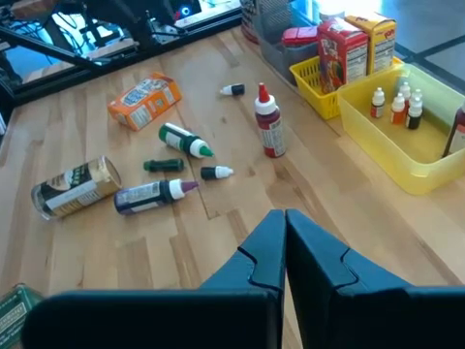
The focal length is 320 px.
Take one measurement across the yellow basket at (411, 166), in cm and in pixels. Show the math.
Real size ≈ 13.7 cm
Opposite edges: (374, 160), (448, 87)
Apparent size = sqrt((448 - 374)^2 + (160 - 87)^2) = 104 px
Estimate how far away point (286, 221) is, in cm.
9.5
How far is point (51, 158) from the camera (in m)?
0.591
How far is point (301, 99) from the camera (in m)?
0.567
